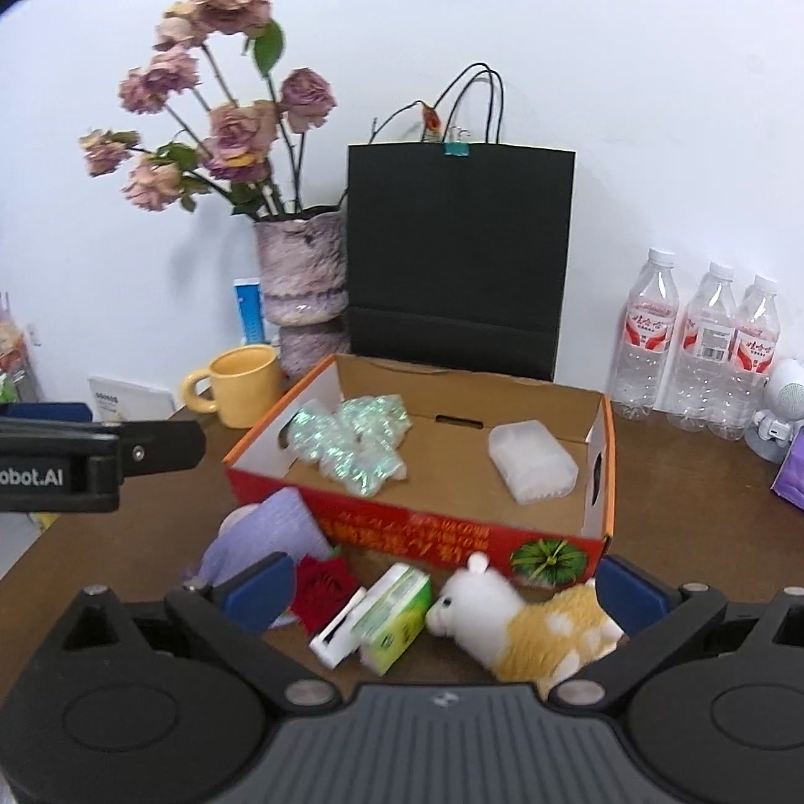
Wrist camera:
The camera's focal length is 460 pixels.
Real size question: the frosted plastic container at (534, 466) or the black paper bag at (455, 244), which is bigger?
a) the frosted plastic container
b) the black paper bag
b) the black paper bag
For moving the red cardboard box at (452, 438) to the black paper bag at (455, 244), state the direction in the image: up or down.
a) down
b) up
b) up
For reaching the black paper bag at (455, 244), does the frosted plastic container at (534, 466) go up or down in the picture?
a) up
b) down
a) up
